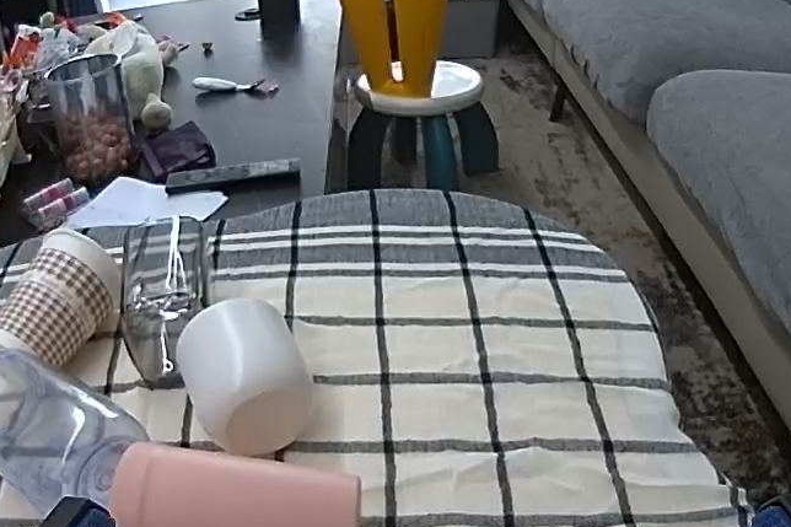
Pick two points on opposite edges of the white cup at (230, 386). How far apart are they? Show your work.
True size ≈ 6.6 cm
Edges: (191, 405), (301, 353)
Apparent size = √((301 - 191)² + (405 - 353)²) = 122 px
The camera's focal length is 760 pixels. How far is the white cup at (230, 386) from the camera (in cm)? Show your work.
Distance = focal length × true size / apparent size = 760 × 6.6 / 122 = 41.1 cm
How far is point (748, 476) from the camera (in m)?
0.98
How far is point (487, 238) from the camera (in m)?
0.57
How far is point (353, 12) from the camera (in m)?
1.36
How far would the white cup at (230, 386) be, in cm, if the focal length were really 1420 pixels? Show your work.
Distance = focal length × true size / apparent size = 1420 × 6.6 / 122 = 76.8 cm
